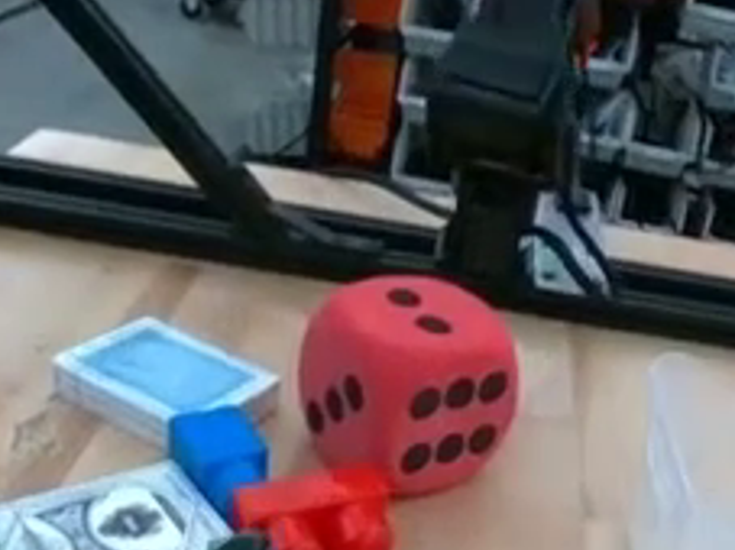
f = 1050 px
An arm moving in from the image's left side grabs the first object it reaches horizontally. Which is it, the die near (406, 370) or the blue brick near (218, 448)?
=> The blue brick.
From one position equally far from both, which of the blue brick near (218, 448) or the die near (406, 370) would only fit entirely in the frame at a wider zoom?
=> The die.
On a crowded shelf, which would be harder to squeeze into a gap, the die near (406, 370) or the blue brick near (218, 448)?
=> The die.
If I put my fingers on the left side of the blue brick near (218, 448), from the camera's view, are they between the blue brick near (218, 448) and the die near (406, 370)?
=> No.
